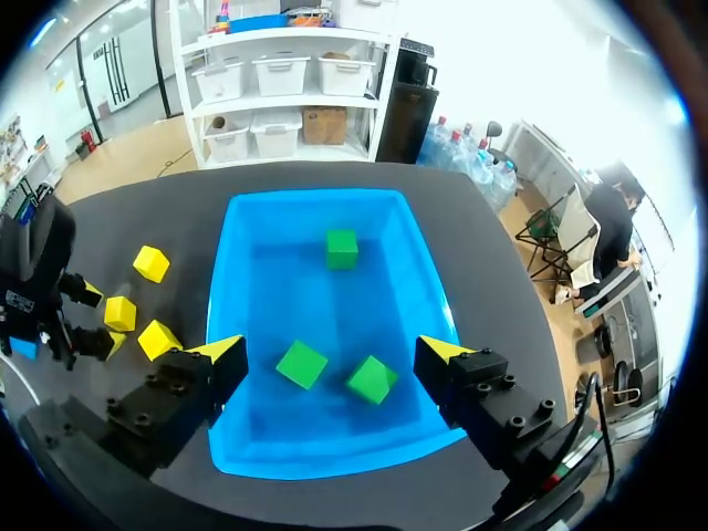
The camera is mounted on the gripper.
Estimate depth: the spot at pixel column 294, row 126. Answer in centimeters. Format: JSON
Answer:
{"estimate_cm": 115}
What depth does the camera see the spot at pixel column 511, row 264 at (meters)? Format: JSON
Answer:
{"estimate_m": 0.28}
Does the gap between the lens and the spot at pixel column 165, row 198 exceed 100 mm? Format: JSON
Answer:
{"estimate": true}
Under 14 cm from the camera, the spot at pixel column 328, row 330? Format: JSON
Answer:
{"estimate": false}
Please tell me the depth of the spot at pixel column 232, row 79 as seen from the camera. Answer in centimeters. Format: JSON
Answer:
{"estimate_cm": 86}
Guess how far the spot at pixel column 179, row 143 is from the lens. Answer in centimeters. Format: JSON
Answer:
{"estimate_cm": 170}
